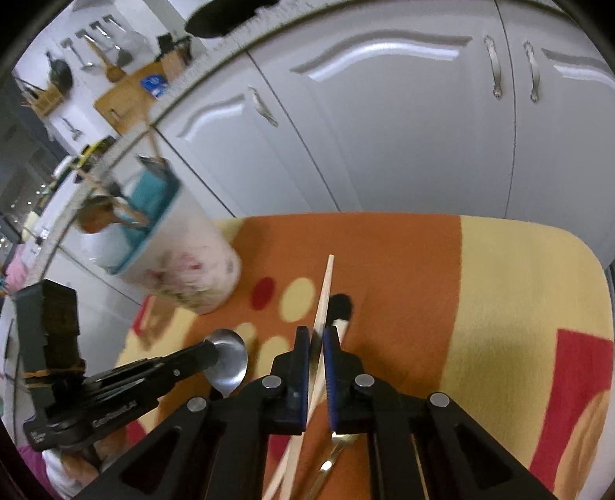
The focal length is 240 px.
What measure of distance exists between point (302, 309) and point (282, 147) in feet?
1.51

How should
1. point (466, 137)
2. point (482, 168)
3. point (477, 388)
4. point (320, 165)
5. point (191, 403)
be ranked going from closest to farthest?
point (191, 403) < point (477, 388) < point (466, 137) < point (482, 168) < point (320, 165)

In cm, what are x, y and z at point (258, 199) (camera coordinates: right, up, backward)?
(-15.8, 16.6, -76.9)

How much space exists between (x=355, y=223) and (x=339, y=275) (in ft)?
0.19

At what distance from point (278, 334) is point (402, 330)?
9.9cm

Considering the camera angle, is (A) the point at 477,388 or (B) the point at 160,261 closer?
(A) the point at 477,388

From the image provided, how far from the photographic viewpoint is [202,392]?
18.5cm

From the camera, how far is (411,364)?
0.433ft

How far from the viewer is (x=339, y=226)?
0.23 meters

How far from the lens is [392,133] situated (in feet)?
1.32

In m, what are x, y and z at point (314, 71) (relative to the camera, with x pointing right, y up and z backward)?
(0.012, 0.325, -0.351)

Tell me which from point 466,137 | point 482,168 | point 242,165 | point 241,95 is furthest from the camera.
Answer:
point 242,165

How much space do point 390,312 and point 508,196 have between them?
1.482 feet

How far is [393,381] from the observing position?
0.13 m

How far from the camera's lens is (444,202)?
0.48 meters

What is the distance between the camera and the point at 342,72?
13.16 inches

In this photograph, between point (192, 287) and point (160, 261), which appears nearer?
point (160, 261)

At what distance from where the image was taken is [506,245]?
0.14 meters

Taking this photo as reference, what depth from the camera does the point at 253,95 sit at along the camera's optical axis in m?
0.42

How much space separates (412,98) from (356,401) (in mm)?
434

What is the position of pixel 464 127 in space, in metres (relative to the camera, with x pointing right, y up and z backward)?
(0.271, 0.222, -0.318)

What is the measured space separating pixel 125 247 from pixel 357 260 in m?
0.20

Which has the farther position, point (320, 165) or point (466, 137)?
point (320, 165)
